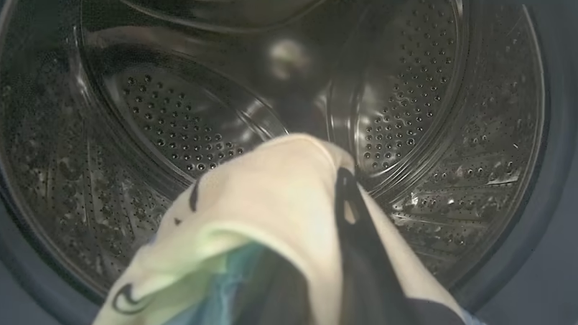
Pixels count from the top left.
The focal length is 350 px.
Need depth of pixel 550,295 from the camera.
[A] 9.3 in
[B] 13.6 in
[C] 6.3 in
C
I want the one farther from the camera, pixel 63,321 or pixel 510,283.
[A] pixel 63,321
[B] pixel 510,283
A
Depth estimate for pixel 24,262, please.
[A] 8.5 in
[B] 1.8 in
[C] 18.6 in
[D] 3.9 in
A
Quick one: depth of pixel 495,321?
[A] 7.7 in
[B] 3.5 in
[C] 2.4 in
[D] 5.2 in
A
